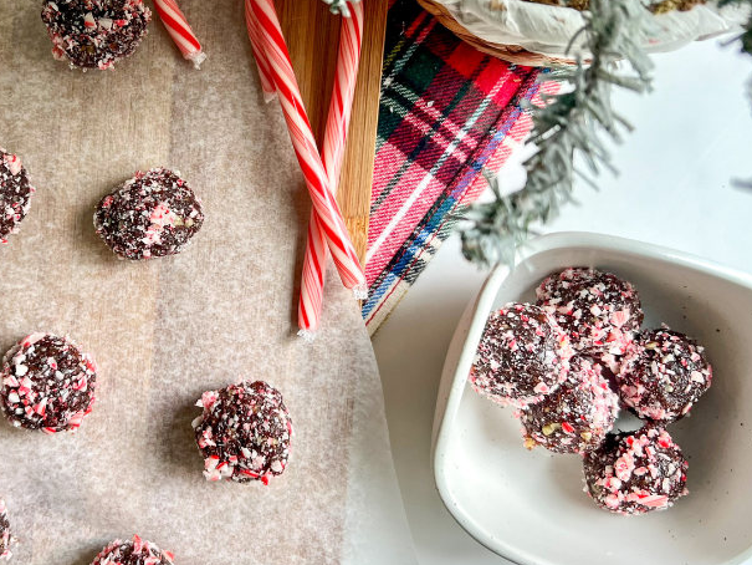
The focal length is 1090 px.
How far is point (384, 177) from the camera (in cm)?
38.8
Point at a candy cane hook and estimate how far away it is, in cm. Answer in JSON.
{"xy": [271, 62], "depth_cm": 36.2}
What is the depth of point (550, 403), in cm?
36.1
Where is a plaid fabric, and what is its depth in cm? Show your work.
Pixel: (433, 142)
Edge pixels: (373, 331), (458, 40)
Size in pixels = √((458 - 373)² + (331 - 40)²) = 303 px
Actual size ≈ 10.8 cm
Depth = focal length × actual size / size in pixels = 1090 × 10.8 / 303 = 38.9 cm
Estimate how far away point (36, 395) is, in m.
0.355
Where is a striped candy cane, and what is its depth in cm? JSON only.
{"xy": [328, 140], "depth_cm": 36.9}
